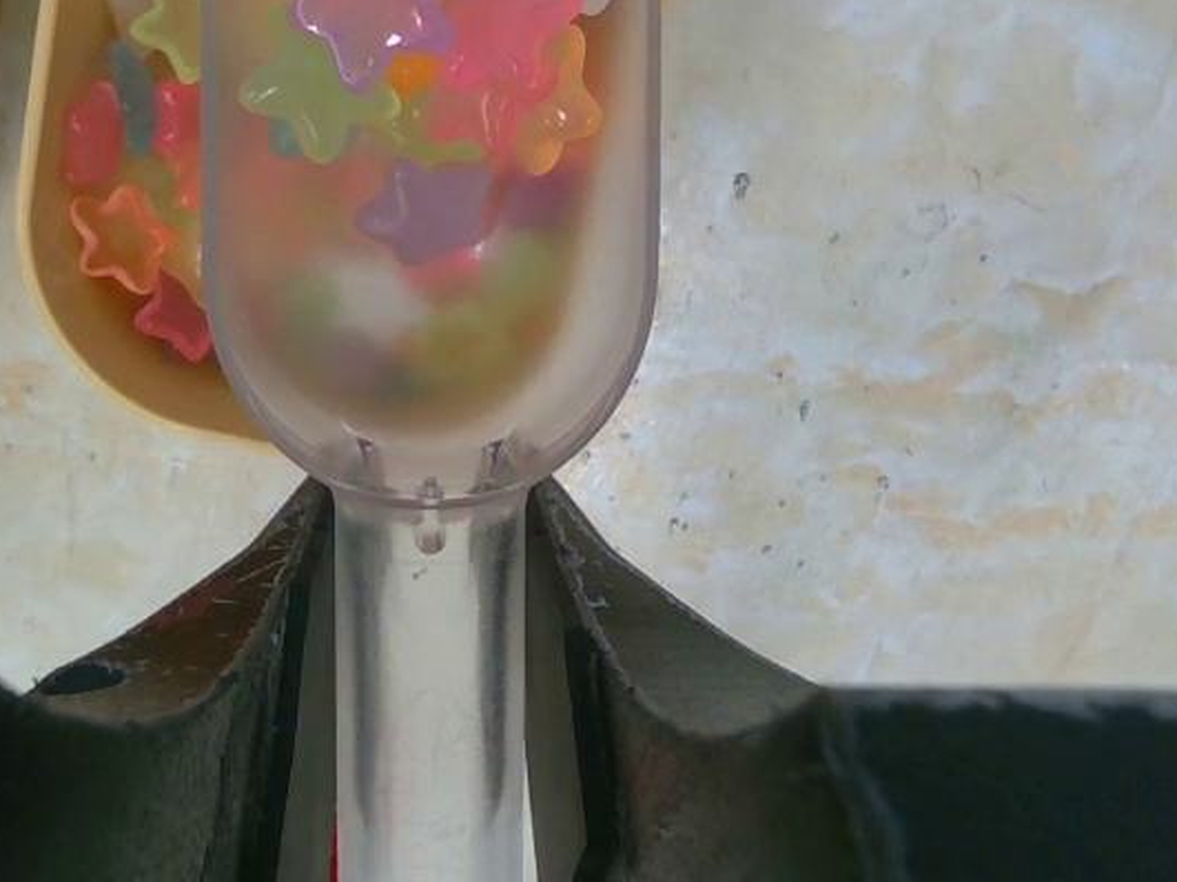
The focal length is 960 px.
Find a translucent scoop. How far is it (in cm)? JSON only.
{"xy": [433, 105], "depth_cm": 11.0}
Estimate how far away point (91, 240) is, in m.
0.18
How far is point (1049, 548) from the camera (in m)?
0.24
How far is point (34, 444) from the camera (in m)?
0.22
